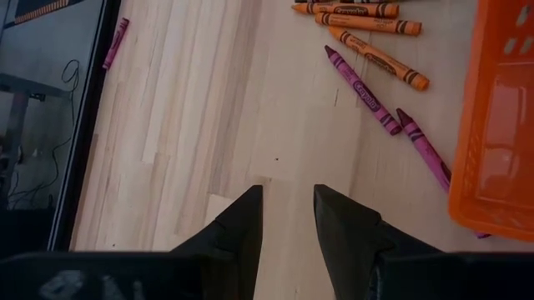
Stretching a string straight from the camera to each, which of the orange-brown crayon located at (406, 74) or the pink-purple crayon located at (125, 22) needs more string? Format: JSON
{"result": "the pink-purple crayon"}
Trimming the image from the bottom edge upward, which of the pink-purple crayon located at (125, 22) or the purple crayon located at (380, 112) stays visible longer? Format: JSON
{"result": "the pink-purple crayon"}
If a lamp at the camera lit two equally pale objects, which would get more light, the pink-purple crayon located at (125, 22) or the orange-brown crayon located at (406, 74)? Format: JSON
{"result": "the orange-brown crayon"}
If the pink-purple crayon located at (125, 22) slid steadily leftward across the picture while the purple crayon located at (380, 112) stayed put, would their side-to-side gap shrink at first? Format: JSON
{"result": "no"}
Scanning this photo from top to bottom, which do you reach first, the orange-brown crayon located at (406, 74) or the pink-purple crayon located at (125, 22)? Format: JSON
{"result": "the pink-purple crayon"}
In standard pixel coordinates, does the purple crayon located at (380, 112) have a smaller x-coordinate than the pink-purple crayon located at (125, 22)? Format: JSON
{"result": "no"}
